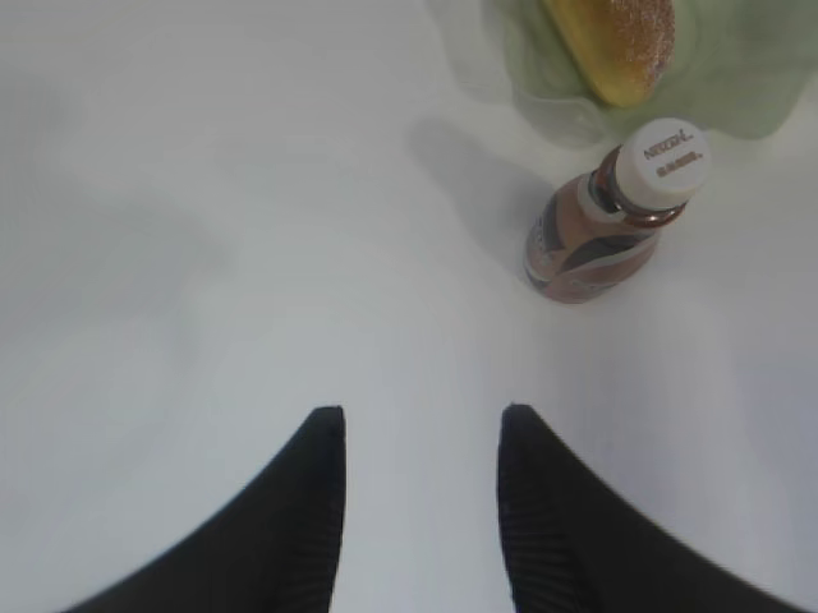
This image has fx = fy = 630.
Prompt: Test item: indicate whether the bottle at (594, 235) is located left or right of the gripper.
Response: Right.

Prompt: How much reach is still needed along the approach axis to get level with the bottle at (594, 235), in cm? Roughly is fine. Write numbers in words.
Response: Seventeen centimetres.

